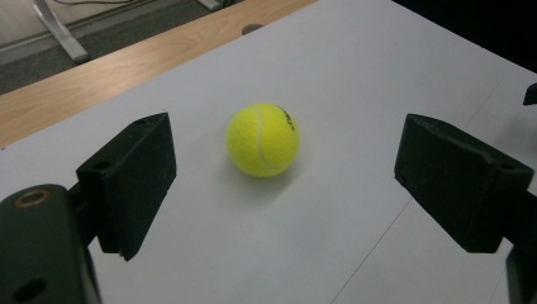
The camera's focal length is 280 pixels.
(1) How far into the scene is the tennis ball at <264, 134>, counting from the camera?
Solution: Somewhere near 22.2 cm.
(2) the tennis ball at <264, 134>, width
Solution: Maybe 6.2 cm.
